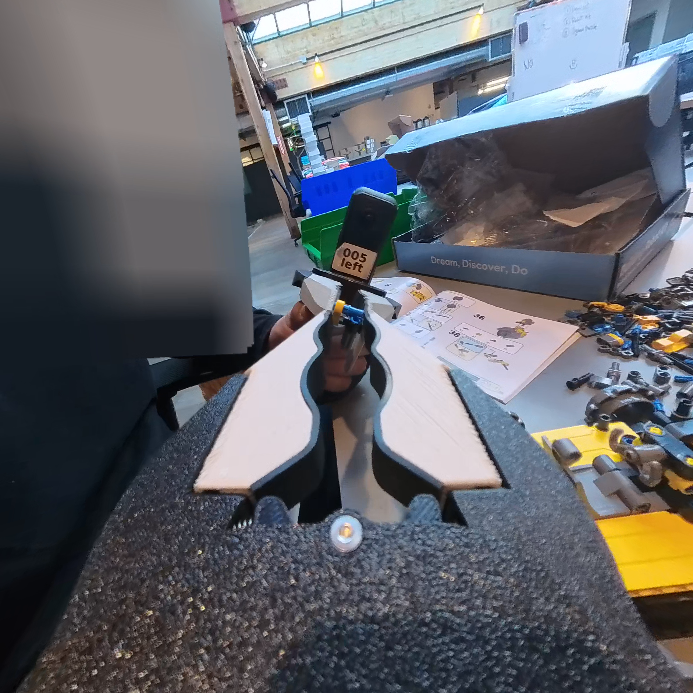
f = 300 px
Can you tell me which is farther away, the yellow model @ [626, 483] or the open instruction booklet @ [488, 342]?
the open instruction booklet

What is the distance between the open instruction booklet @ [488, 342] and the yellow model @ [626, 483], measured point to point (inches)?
around 7.5 inches

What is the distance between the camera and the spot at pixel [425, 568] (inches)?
around 1.9 inches

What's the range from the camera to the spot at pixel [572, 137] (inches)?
around 13.2 inches

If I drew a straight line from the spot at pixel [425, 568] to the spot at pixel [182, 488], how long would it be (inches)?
around 2.0 inches

